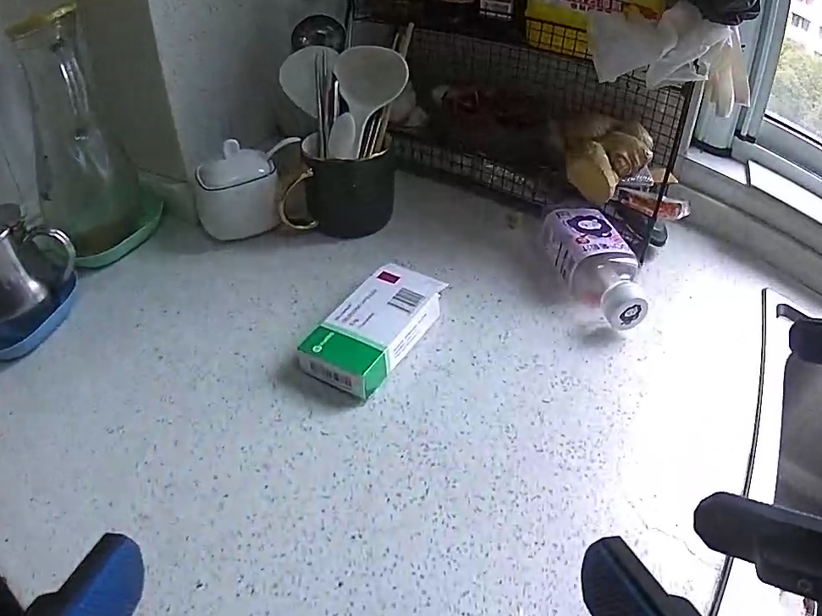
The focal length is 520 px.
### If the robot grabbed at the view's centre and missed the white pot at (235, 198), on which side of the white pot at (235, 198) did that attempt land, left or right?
right

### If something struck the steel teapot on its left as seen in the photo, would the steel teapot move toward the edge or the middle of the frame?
the middle

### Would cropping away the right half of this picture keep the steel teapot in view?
yes

